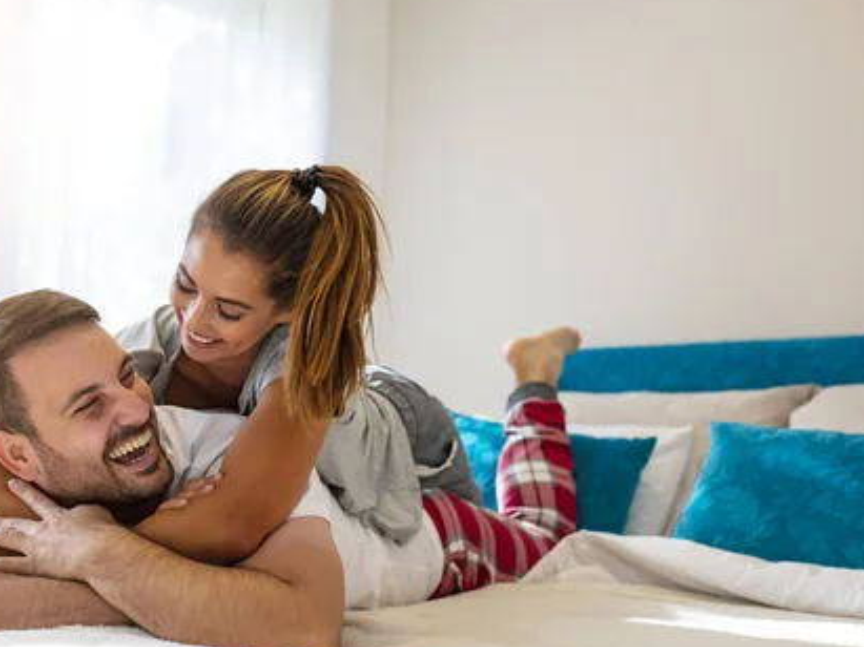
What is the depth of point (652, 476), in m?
2.734
